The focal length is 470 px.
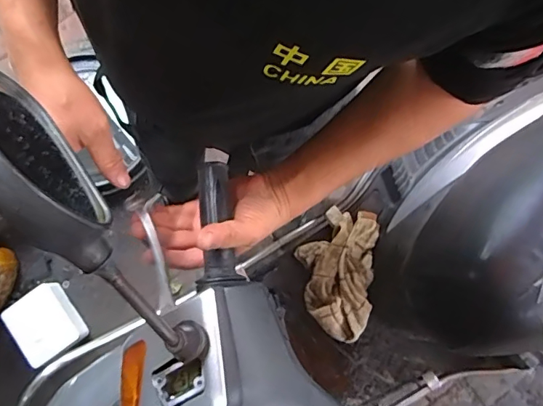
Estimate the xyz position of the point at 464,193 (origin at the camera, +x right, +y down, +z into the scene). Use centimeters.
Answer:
(31.3, -1.6, 78.0)

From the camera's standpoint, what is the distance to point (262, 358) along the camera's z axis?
39.4 cm

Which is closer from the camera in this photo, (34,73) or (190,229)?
(34,73)

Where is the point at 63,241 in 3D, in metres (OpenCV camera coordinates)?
(-0.120, 0.022, 0.264)

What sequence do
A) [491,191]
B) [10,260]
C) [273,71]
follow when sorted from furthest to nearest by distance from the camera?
[10,260] > [491,191] > [273,71]

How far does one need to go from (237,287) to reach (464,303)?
0.445 metres

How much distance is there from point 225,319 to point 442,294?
18.18 inches

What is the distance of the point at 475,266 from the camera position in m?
0.703

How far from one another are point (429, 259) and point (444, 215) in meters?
0.080

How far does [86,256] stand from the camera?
28.1 centimetres

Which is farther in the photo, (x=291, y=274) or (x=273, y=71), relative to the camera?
(x=291, y=274)

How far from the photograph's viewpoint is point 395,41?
384 millimetres

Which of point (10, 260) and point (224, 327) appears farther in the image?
point (10, 260)

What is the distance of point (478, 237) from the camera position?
0.722m

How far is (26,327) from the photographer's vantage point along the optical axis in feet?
4.343

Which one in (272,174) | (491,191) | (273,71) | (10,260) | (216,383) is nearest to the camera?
(273,71)

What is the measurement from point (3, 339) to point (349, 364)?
98.5cm

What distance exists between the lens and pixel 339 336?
105.2cm

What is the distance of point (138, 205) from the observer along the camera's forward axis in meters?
0.469

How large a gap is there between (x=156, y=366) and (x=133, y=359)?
0.040 m

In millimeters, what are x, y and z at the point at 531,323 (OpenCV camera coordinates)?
(351, 163, 656)

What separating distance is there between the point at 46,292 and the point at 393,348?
0.979m

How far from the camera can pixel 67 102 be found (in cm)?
38.1
